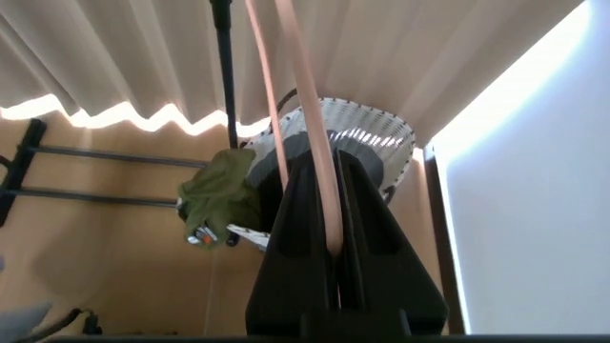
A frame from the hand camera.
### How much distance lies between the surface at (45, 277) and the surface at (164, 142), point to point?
Straight line: 21.8 in.

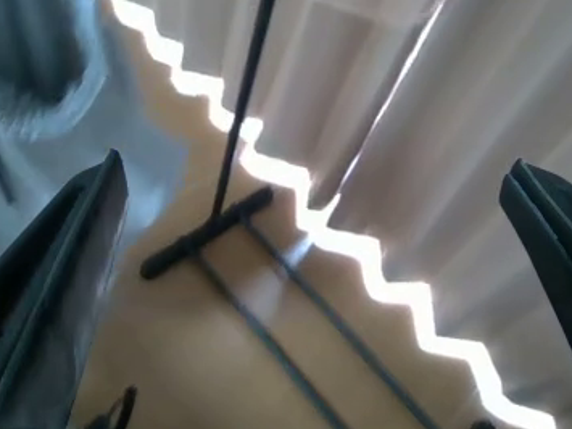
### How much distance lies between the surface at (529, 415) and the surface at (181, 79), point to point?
Straight line: 49.2 in.

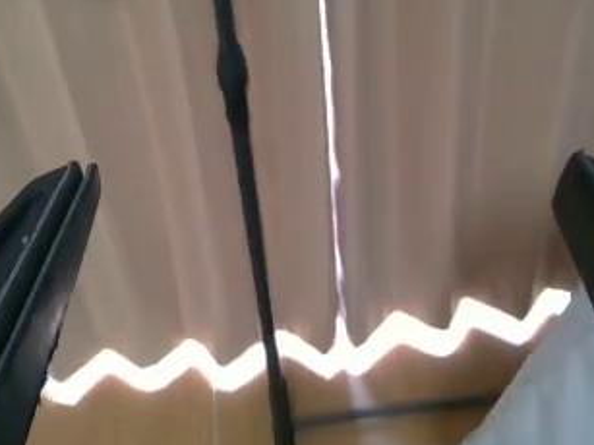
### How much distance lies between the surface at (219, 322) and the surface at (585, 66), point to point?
Straight line: 33.2 in.

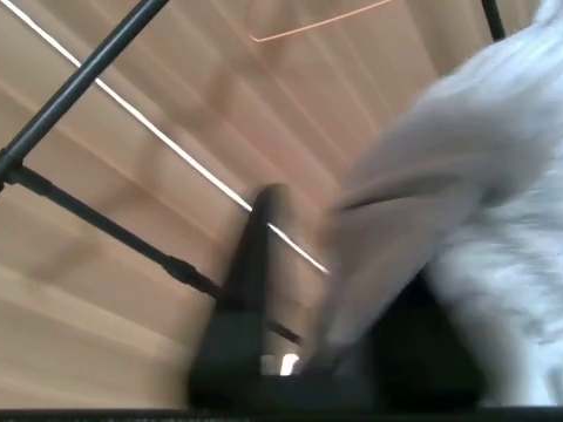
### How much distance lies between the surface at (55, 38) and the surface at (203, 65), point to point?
Straight line: 10.3 in.

